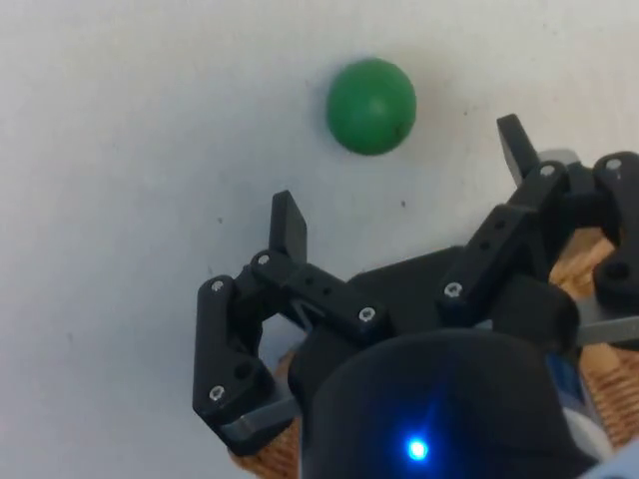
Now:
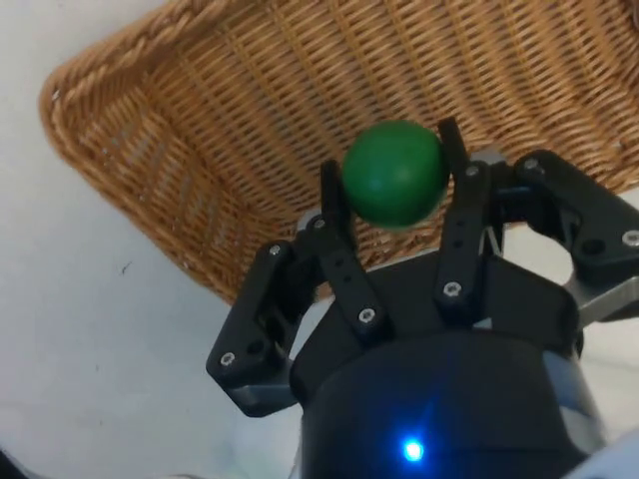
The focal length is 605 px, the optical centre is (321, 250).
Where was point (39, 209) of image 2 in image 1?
[191, 453]
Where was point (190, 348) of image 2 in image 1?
out of view
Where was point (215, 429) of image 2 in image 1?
out of view
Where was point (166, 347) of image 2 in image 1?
out of view
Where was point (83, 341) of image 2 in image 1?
out of view
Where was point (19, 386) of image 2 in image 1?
out of view
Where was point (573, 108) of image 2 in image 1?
[626, 369]
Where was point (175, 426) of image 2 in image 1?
out of view
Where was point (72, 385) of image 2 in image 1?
out of view
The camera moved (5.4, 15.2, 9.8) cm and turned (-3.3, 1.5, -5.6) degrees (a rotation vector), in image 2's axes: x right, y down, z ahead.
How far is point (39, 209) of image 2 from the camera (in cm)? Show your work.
Same point in image 1: (191, 453)
Lens distortion: small
With the camera's turn undone = (191, 453) rotated by (3.3, -1.5, 5.6) degrees = (159, 402)
Parallax in y = 402 - 209 = 193 px
Pixels from centre = 402 - 250 = 152 px
Depth = (focal length * move down - pixels from centre * move ahead) / parallax = (605 * 15.2 - 152 * 9.8) / 193 = (9196 - 1489.6) / 193 = 7706.4 / 193 = 39.9 cm
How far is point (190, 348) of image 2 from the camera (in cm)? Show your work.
Same point in image 1: out of view, so can't triangulate
Depth by eye ≈ 50.3 cm
